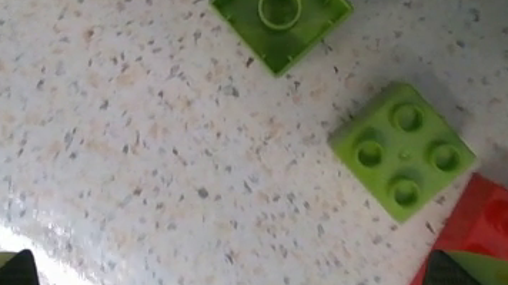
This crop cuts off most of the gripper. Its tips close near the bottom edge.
[INFO] the red lego seen at (494, 223) distance from fingertips: 11.2 cm
[INFO] lens-to-small green brick seen at (398, 146) distance: 17.0 cm
[INFO] the small green brick seen at (398, 146) side relative to gripper (left/right): Right
